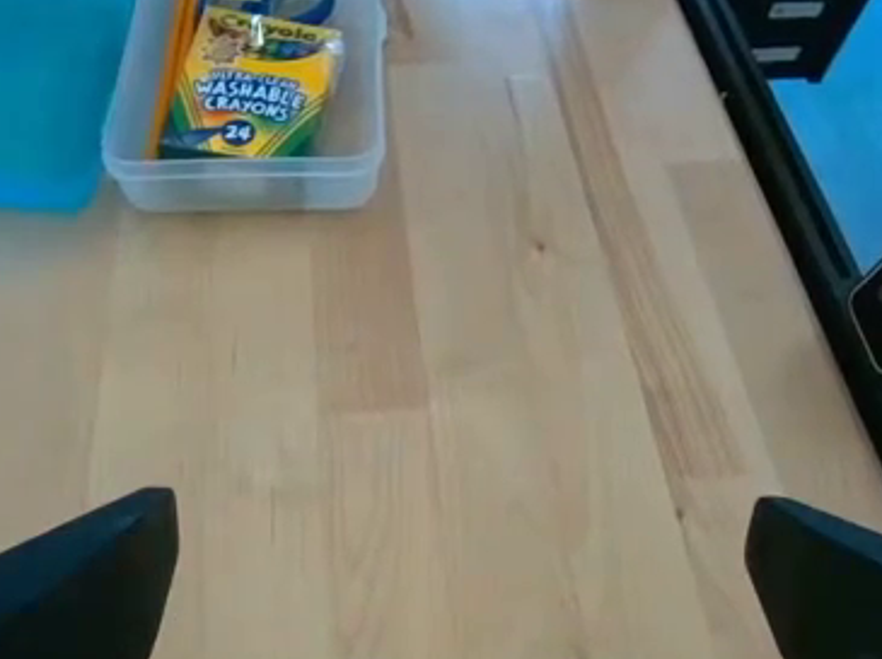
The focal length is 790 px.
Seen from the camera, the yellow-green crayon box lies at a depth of 38.0 cm.
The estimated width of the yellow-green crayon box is 7.2 cm.
